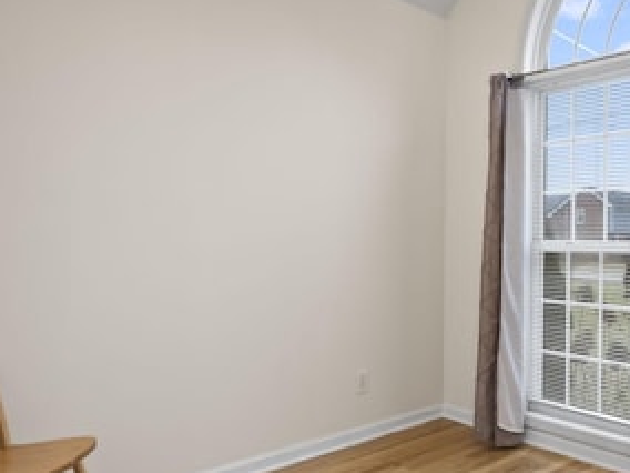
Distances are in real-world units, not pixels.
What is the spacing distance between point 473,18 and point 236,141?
1.69 meters

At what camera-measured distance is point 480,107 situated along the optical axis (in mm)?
3436

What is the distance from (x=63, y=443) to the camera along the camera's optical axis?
7.46 ft

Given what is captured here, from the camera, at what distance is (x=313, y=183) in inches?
126

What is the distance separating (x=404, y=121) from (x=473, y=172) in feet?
1.72

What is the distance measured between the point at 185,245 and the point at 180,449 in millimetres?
922

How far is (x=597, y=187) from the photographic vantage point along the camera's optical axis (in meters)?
2.83

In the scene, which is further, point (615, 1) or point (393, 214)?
point (393, 214)

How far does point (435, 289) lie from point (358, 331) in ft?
2.07

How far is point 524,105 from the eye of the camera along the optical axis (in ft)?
10.1

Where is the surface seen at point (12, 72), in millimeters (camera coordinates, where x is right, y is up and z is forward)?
(-1061, 605, 2524)

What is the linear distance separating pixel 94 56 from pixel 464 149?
6.58 ft

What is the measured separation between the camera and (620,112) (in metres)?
2.72

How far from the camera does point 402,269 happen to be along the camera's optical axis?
350cm

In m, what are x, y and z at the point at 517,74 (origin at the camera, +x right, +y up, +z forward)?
(1.16, 0.92, 3.11)

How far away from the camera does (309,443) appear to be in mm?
3139

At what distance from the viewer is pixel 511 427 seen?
9.80 feet

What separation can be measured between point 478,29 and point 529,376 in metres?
2.13

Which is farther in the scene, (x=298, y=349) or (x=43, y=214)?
(x=298, y=349)

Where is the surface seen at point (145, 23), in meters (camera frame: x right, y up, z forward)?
(-0.67, 0.91, 2.77)

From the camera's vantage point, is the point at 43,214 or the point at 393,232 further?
the point at 393,232
